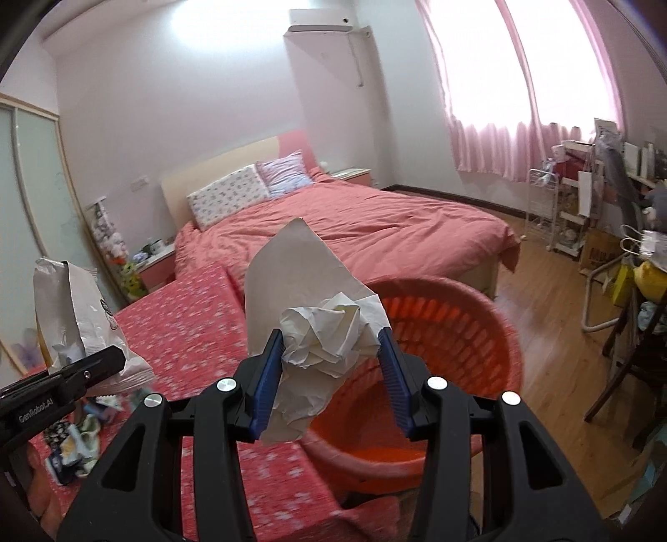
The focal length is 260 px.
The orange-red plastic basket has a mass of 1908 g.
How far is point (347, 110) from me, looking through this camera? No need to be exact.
That's 2.4 meters.
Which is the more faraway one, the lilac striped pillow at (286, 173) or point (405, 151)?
Looks like point (405, 151).
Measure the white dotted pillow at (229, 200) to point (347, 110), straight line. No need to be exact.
They're about 1.6 meters apart.
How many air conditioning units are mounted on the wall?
One unit
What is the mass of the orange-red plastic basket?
1908 g
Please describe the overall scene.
A bedroom contains a bed with coral-coloured bedding, a window with pink curtains, and a wooden floor. In the foreground, a black two-fingered gripper is positioned around crumpled pale paper, with an orange-red basket just behind it. A red patterned cloth lies on the left, and various belongings are gathered along the right side of the room.
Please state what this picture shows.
The picture shows a gripper at a piece of crumpled paper beside an orange-red plastic basket in a bedroom.
